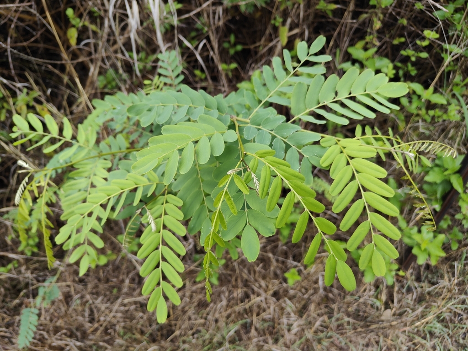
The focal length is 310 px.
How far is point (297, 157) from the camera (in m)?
0.279
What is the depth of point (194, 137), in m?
0.249
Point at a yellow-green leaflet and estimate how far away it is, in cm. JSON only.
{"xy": [285, 210], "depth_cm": 22.6}
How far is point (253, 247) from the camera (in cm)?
23.8
